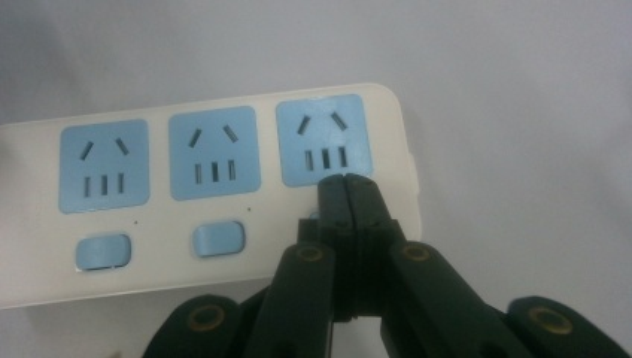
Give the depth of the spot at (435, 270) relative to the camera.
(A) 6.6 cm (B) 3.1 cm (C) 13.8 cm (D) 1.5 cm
(A)
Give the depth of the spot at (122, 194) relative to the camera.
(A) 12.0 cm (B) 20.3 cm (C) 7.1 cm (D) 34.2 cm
(A)
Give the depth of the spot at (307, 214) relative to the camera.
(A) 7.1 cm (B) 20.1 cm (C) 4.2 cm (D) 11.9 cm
(D)
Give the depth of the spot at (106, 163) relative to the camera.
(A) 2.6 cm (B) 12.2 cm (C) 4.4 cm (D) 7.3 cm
(B)
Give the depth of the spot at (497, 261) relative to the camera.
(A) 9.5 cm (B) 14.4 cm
(B)
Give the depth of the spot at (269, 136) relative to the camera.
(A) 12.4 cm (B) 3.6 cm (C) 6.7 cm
(A)
